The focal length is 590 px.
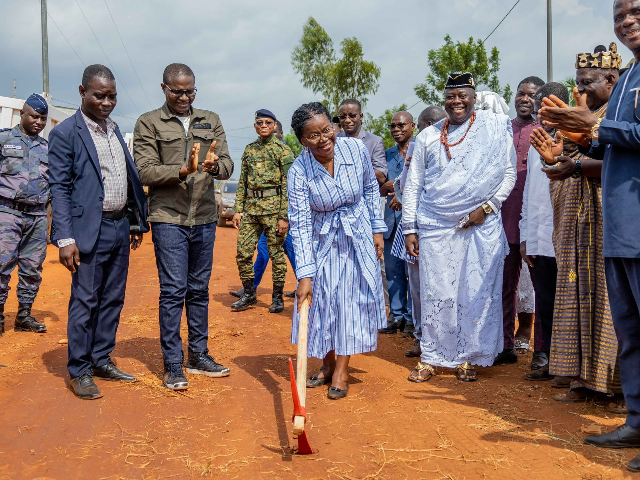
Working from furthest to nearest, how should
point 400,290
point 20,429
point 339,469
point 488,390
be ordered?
point 400,290, point 488,390, point 20,429, point 339,469

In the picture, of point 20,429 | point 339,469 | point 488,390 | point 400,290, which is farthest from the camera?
point 400,290

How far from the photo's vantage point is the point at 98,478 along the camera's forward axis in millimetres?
3120

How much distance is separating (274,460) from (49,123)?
1075 cm

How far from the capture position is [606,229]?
10.5ft

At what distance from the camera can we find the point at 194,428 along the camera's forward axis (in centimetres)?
376

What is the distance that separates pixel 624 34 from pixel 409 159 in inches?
103

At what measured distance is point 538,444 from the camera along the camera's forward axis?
337cm

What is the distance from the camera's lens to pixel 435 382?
4.73m

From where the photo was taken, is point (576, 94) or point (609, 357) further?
point (609, 357)

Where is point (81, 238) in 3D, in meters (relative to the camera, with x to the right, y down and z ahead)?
(-1.75, -0.01, 4.36)

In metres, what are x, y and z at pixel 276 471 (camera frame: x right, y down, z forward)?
(-0.23, 1.22, 3.12)

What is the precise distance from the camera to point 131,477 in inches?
123

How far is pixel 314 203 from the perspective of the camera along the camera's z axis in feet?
14.9

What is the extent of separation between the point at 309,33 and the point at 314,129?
28836 mm

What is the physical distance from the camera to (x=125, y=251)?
474 cm

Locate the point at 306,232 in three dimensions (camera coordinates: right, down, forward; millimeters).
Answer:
(-97, -57, 4432)

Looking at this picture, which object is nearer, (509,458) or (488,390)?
(509,458)

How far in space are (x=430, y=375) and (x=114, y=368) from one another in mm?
2559

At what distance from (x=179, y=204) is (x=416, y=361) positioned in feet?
8.43

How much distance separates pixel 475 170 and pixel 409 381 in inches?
70.2

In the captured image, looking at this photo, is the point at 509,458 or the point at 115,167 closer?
the point at 509,458

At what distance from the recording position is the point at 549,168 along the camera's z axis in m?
3.92
